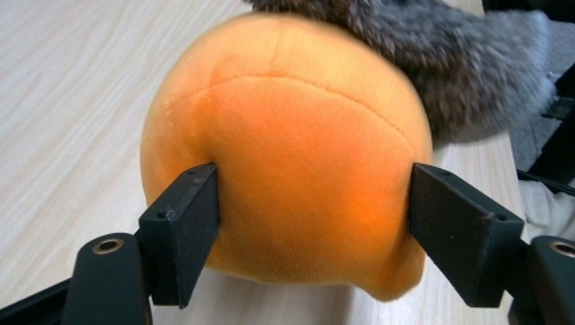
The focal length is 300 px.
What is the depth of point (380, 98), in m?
0.089
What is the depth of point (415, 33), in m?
0.111
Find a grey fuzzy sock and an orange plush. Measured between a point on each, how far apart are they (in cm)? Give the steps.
Grey fuzzy sock: at (469, 57), depth ≈ 10.7 cm
Orange plush: at (284, 104), depth ≈ 8.5 cm
Gap across the image ≈ 7.1 cm
Depth gap = 10.7 − 8.5 = 2.2 cm
Straight-line distance = √(gap across the image² + depth gap²) = √(7.1² + 2.2²) = 7.4 cm
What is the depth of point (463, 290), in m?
0.072
